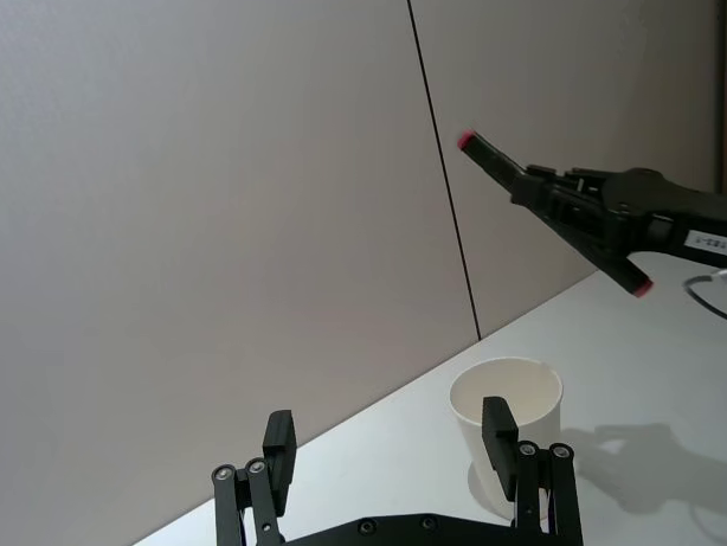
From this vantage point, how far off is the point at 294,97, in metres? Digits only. 0.44
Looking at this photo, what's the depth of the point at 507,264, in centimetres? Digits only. 62
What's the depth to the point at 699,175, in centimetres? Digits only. 79
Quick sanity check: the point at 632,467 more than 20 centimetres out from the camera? Yes.
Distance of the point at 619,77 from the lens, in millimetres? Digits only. 646
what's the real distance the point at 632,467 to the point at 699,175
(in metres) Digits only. 0.63
